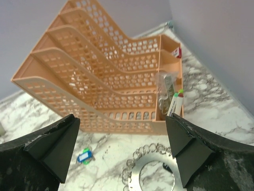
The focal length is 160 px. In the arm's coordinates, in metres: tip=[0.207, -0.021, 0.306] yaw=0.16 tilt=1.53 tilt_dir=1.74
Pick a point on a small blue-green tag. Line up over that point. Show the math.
Small blue-green tag: at (84, 156)
Where the gripper would land: (166, 176)
Offset right in the picture ≈ -0.230 m
Offset up in the picture ≈ 0.069 m
Picture right, in the arm's axes = (cos(yaw), sin(yaw)) = (cos(0.16), sin(0.16)) = (0.987, 0.159)
Picture up, in the arm's axes = (-sin(yaw), cos(yaw)) = (-0.159, 0.987)
Move = offset right · picture right + offset up · picture up = -0.230 · (0.987, 0.159) + 0.069 · (-0.159, 0.987) = (-0.238, 0.032) m
Goal = tip + move = (0.207, -0.021) + (-0.238, 0.032) = (-0.031, 0.011) m
Distance to move = √((-0.238)² + 0.032²) = 0.240 m
Lined up before moving (within 0.02 m)? 0.240 ≥ 0.02, so no
